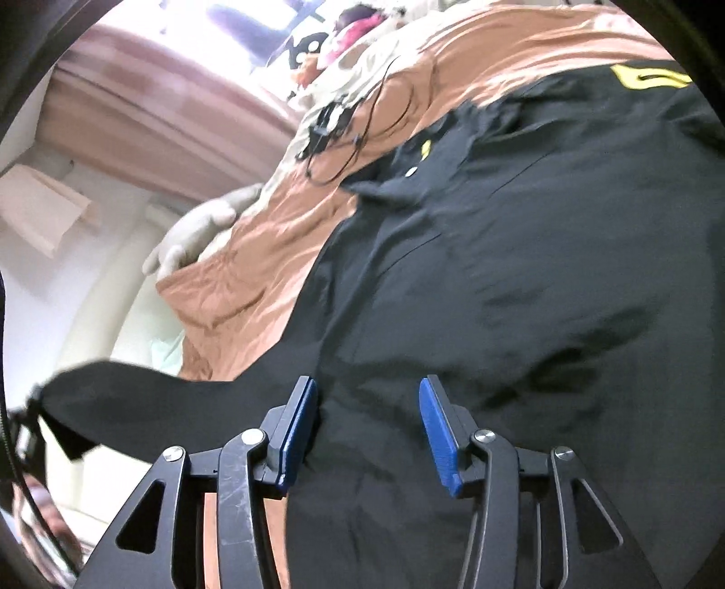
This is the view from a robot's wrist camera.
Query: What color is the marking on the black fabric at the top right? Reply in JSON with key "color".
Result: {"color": "yellow"}
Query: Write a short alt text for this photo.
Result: Robot gripper reaching over black clothing laid out on an orange-covered bed.
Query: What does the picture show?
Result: A gripper with two blue-tipped fingers is over a large black garment spread on an orange cover, with cables and soft toys behind it.
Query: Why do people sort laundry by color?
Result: To stop dyes from bleeding
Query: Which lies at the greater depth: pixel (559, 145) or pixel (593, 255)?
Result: pixel (559, 145)
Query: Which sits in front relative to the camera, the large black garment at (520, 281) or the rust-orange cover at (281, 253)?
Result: large black garment
